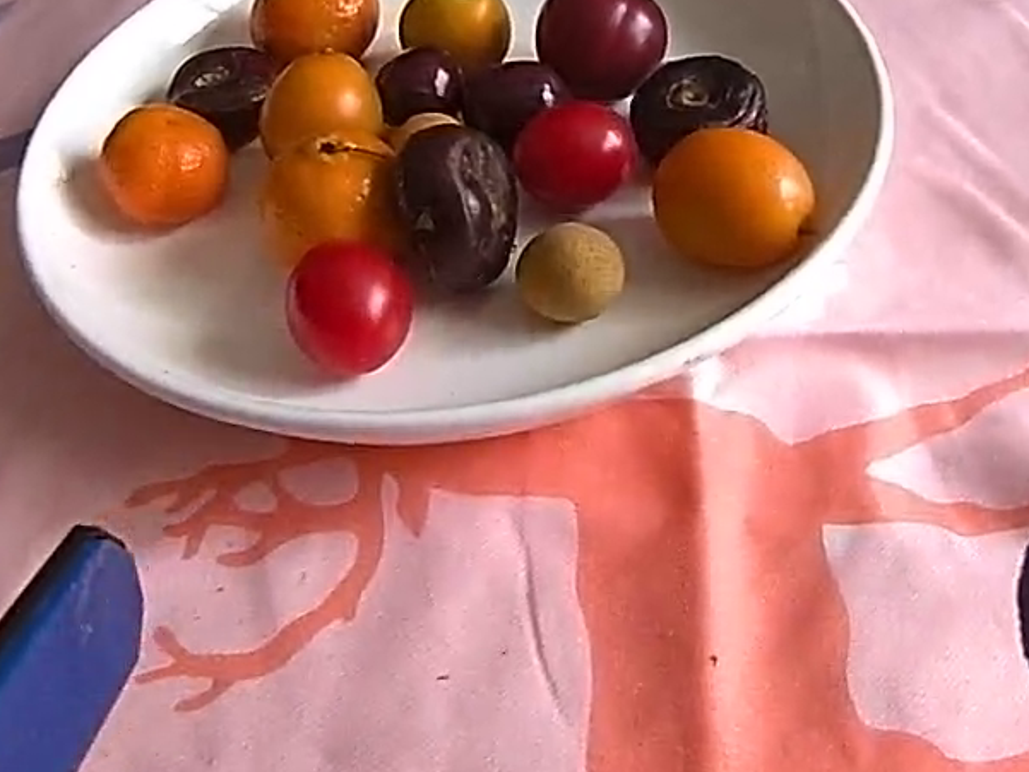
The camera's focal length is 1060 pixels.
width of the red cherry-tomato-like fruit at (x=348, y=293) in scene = 31 millimetres
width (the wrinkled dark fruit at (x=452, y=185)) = 30 millimetres
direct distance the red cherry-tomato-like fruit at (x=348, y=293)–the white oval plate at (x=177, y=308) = 66 millimetres
